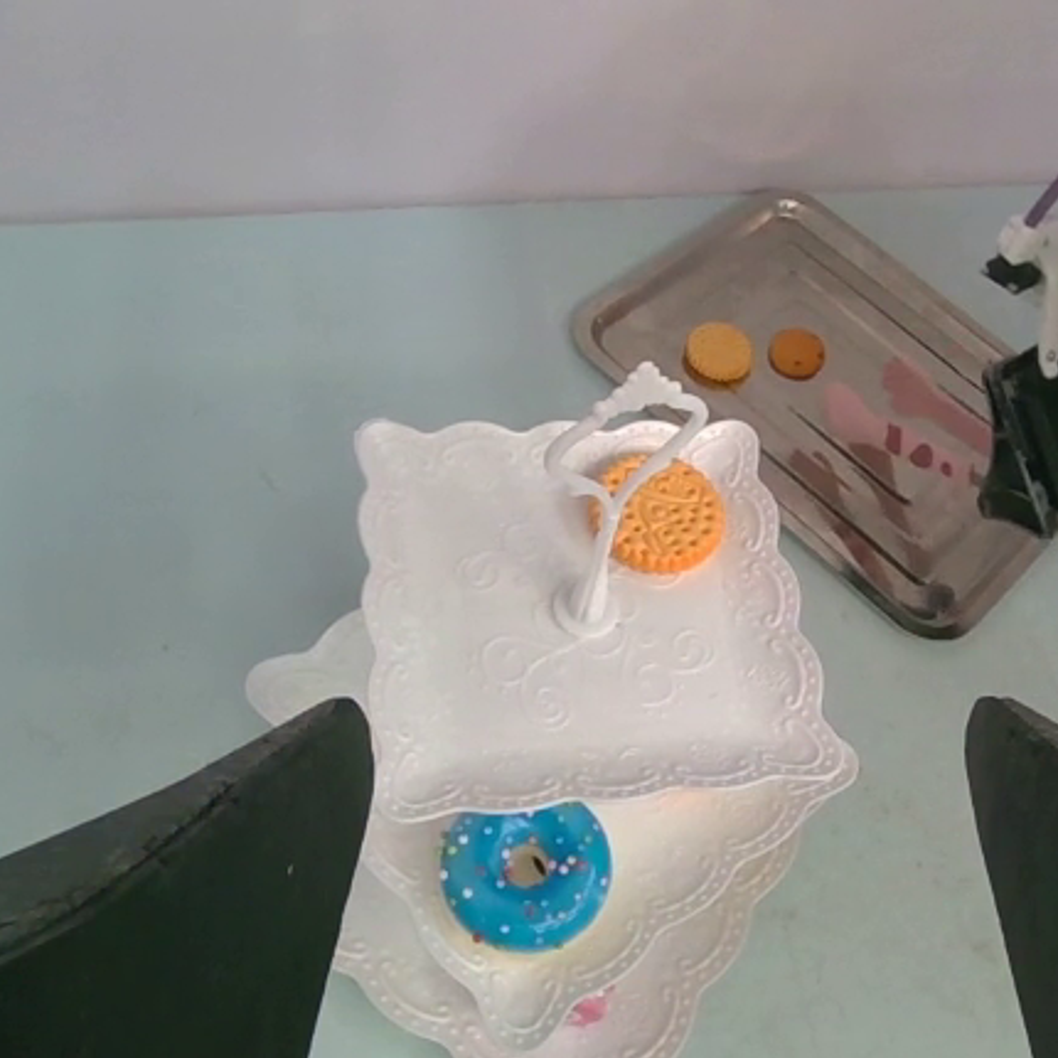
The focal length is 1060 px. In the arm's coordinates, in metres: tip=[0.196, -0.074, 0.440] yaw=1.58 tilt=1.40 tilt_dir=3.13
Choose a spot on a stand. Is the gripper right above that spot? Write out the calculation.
Stand: at (485, 591)
Going straight down, the gripper lands at: (549, 1011)
Offset right in the picture ≈ -0.034 m
Offset up in the picture ≈ 0.116 m
Picture right, in the arm's axes = (cos(yaw), sin(yaw)) = (cos(1.58), sin(1.58)) = (-0.009, 1.000)
Picture up, in the arm's axes = (-sin(yaw), cos(yaw)) = (-1.000, -0.009)
Move = offset right × picture right + offset up × picture up = -0.034 × (-0.009, 1.000) + 0.116 × (-1.000, -0.009) = (-0.116, -0.035) m
Goal = tip + move = (0.196, -0.074) + (-0.116, -0.035) = (0.080, -0.109) m
Distance to move = √((-0.116)² + (-0.035)²) = 0.121 m
Lined up (within 0.02 m)? 0.121 ≥ 0.02, so no
